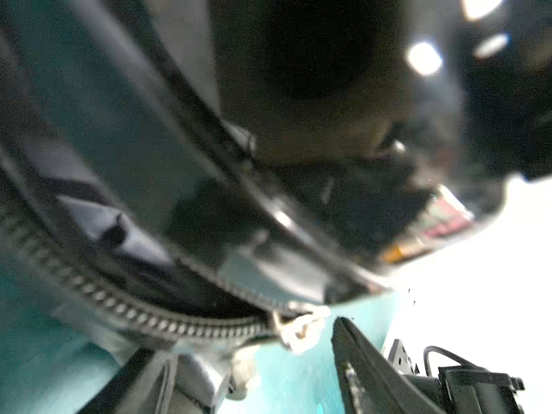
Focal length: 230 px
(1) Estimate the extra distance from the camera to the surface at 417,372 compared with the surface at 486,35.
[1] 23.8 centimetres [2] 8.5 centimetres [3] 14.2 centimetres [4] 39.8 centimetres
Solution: 4
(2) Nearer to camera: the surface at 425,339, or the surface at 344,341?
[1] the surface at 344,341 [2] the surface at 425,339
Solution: 1
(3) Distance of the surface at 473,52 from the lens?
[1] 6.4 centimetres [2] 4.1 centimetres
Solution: 1
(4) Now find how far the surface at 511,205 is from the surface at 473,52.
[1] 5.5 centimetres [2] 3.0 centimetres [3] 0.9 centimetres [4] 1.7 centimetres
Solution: 1
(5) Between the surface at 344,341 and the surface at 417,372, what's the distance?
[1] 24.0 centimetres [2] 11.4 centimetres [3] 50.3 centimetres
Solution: 3
